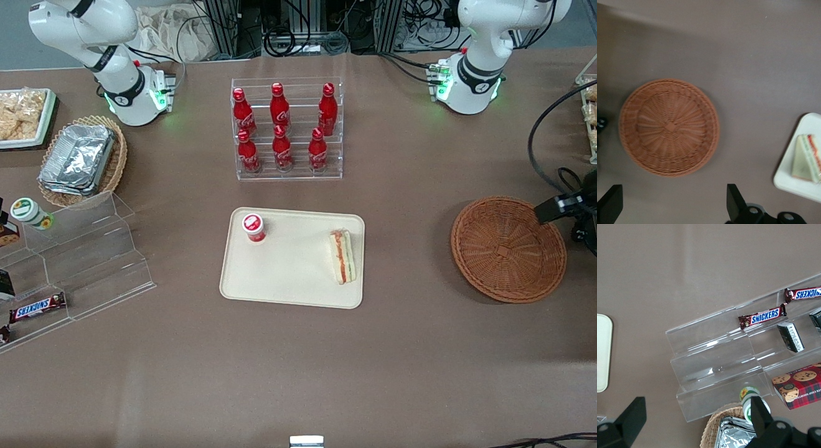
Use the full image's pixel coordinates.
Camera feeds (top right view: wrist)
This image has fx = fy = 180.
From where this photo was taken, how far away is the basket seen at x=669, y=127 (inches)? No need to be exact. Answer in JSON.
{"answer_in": 22}
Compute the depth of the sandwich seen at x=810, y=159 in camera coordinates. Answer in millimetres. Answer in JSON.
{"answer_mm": 538}
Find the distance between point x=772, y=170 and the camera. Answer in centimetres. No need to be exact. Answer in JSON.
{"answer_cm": 60}
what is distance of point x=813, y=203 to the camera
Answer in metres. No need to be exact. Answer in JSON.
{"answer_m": 0.62}
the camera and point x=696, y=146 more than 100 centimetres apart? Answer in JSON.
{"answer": false}
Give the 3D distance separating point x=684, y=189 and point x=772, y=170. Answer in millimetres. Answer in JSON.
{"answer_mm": 297}
